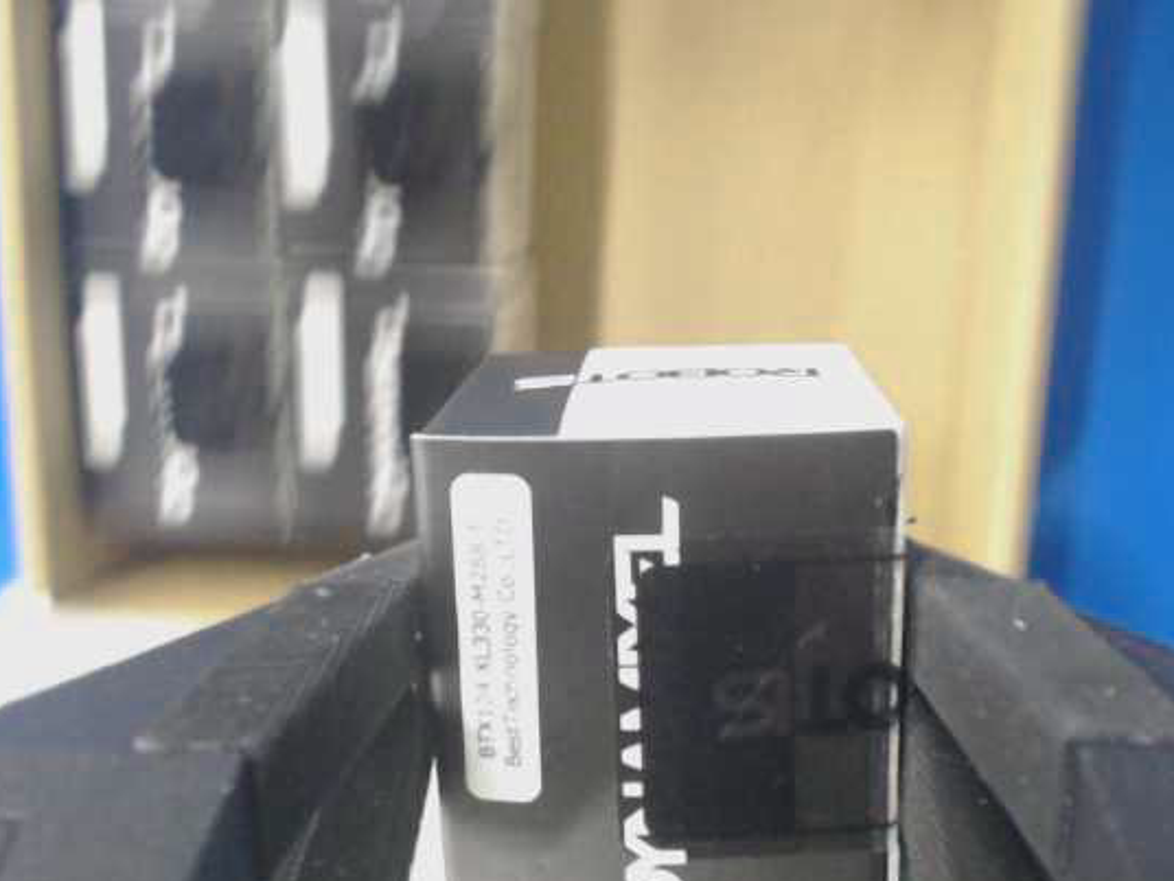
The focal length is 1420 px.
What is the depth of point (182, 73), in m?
0.309
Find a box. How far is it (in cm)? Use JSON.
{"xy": [660, 531], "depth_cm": 13.1}
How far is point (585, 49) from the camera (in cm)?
35.0
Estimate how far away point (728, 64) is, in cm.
34.9
